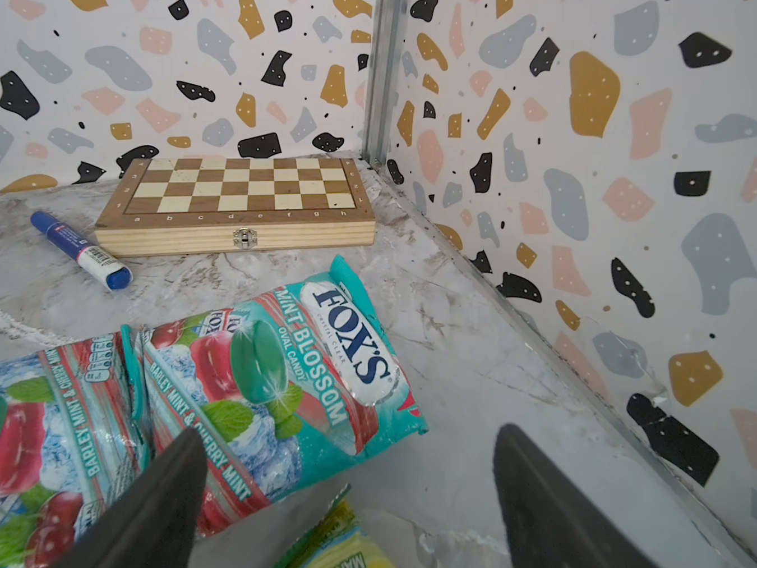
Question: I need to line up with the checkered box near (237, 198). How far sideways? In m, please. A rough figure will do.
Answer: Left 0.11 m.

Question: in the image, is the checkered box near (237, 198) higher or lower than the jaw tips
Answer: Higher.

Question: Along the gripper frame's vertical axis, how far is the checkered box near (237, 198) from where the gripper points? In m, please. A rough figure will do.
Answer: Down 0.05 m.

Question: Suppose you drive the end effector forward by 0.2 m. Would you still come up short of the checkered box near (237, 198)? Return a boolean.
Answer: True

